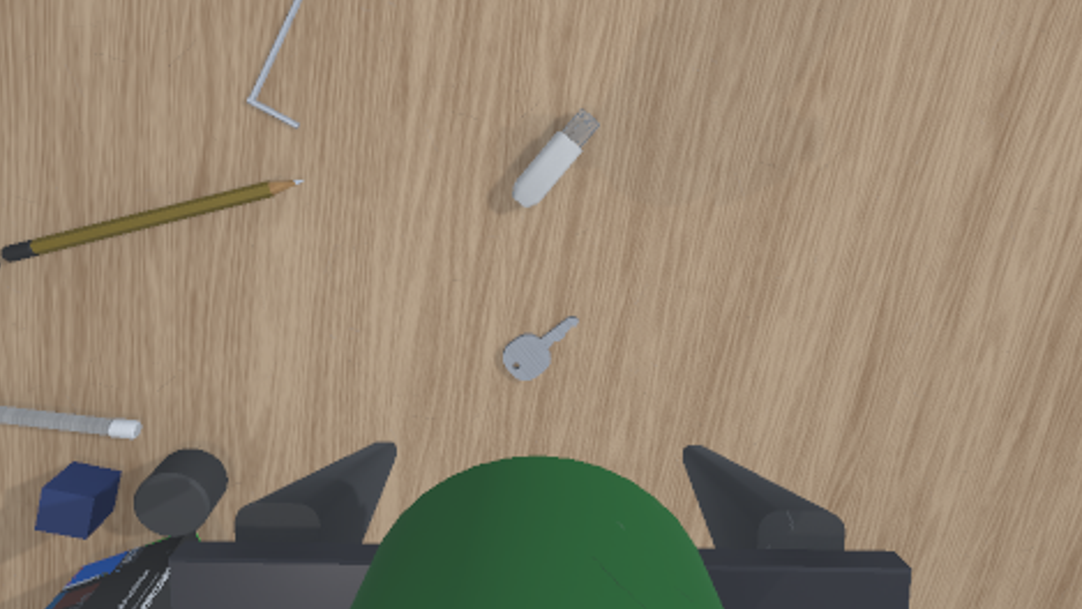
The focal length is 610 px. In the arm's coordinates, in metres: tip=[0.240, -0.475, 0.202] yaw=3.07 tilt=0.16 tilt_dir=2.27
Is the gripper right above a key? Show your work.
Key: at (534, 351)
Spot straight below the gripper: (507, 292)
Offset right in the picture ~ 0.013 m
Offset up in the picture ~ -0.032 m
Picture right, in the arm's axes = (cos(yaw), sin(yaw)) = (cos(3.07), sin(3.07)) = (-0.997, 0.072)
Picture up, in the arm's axes = (-sin(yaw), cos(yaw)) = (-0.072, -0.997)
Move = offset right * picture right + offset up * picture up = 0.013 * (-0.997, 0.072) + (-0.032) * (-0.072, -0.997) = (-0.011, 0.033) m
Goal = tip + move = (0.240, -0.475) + (-0.011, 0.033) = (0.229, -0.442) m
Distance to move = sqrt((-0.011)**2 + 0.033**2) = 0.035 m
Lined up (within 0.02 m)? 0.035 >= 0.02, so no
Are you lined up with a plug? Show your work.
Plug: at (554, 160)
Spot straight below the gripper: (507, 292)
Offset right in the picture ~ 0.022 m
Offset up in the picture ~ 0.069 m
Picture right, in the arm's axes = (cos(yaw), sin(yaw)) = (cos(3.07), sin(3.07)) = (-0.997, 0.072)
Picture up, in the arm's axes = (-sin(yaw), cos(yaw)) = (-0.072, -0.997)
Move = offset right * picture right + offset up * picture up = 0.022 * (-0.997, 0.072) + 0.069 * (-0.072, -0.997) = (-0.027, -0.067) m
Goal = tip + move = (0.240, -0.475) + (-0.027, -0.067) = (0.213, -0.542) m
Distance to move = sqrt((-0.027)**2 + (-0.067)**2) = 0.072 m
Lined up (within 0.02 m)? 0.072 >= 0.02, so no
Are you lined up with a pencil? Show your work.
Pencil: at (146, 220)
Spot straight below the gripper: (507, 292)
Offset right in the picture ~ -0.169 m
Offset up in the picture ~ 0.040 m
Picture right, in the arm's axes = (cos(yaw), sin(yaw)) = (cos(3.07), sin(3.07)) = (-0.997, 0.072)
Picture up, in the arm's axes = (-sin(yaw), cos(yaw)) = (-0.072, -0.997)
Move = offset right * picture right + offset up * picture up = -0.169 * (-0.997, 0.072) + 0.040 * (-0.072, -0.997) = (0.166, -0.052) m
Goal = tip + move = (0.240, -0.475) + (0.166, -0.052) = (0.406, -0.527) m
Distance to move = sqrt(0.166**2 + (-0.052)**2) = 0.174 m
Lined up (within 0.02 m)? 0.174 >= 0.02, so no
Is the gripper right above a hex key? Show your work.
Hex key: at (275, 51)
Spot straight below the gripper: (507, 292)
Offset right in the picture ~ -0.107 m
Offset up in the picture ~ 0.117 m
Picture right, in the arm's axes = (cos(yaw), sin(yaw)) = (cos(3.07), sin(3.07)) = (-0.997, 0.072)
Picture up, in the arm's axes = (-sin(yaw), cos(yaw)) = (-0.072, -0.997)
Move = offset right * picture right + offset up * picture up = -0.107 * (-0.997, 0.072) + 0.117 * (-0.072, -0.997) = (0.098, -0.124) m
Goal = tip + move = (0.240, -0.475) + (0.098, -0.124) = (0.338, -0.599) m
Distance to move = sqrt(0.098**2 + (-0.124)**2) = 0.158 m
Lined up (within 0.02 m)? 0.158 >= 0.02, so no
